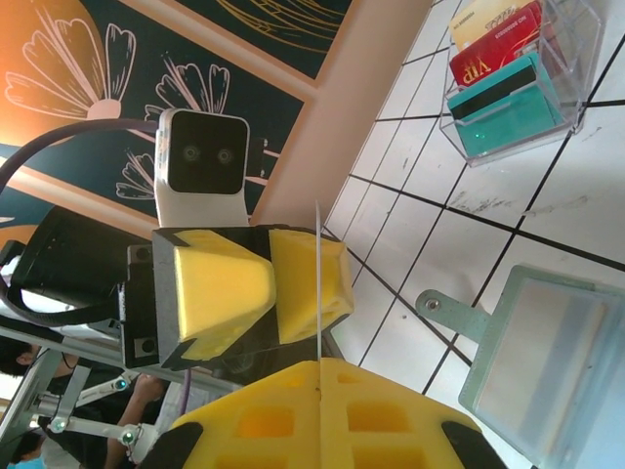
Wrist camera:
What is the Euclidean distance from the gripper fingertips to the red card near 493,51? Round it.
Approximately 13 in
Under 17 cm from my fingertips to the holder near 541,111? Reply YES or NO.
NO
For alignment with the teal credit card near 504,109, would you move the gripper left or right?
Right
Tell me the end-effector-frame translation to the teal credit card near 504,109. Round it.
6 in to the right; 1 in up; 10 in forward
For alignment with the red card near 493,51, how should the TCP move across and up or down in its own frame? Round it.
6 in to the right; 3 in up
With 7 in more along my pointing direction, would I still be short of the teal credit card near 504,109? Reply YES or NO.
YES
